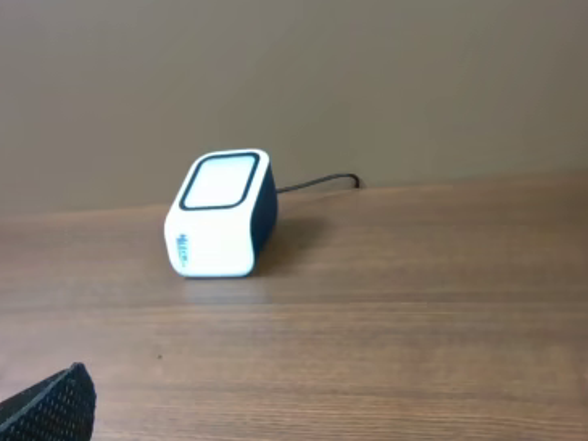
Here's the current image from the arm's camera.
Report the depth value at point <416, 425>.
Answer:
approx. 12.2 in
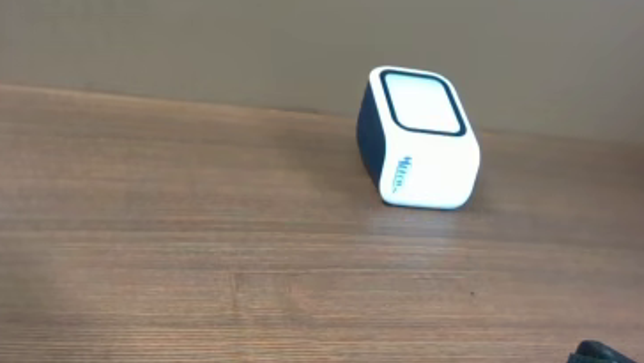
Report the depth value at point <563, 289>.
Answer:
approx. 18.2 in
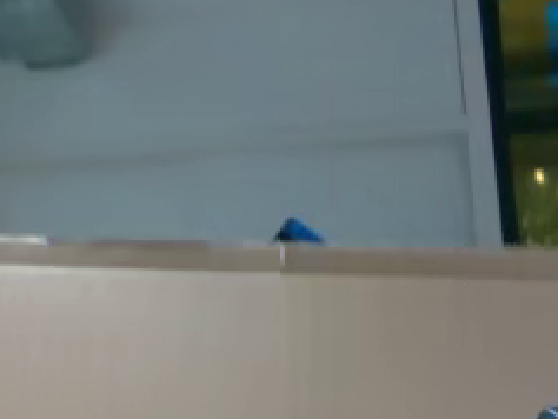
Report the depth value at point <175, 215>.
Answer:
approx. 137.6 in
